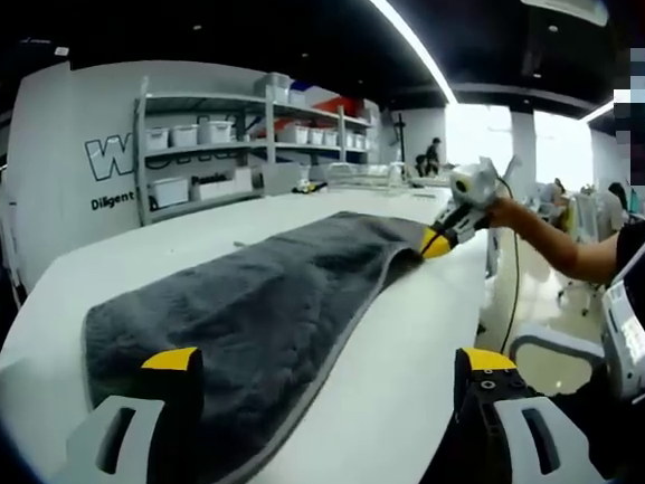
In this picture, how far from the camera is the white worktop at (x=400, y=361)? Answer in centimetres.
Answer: 17 centimeters, roughly.
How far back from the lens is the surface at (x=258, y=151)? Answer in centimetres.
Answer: I'd estimate 314 centimeters.
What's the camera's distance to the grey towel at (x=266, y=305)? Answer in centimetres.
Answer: The camera is 24 centimeters from the grey towel at (x=266, y=305).
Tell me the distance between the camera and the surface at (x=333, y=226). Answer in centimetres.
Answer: Roughly 55 centimeters from the viewpoint.
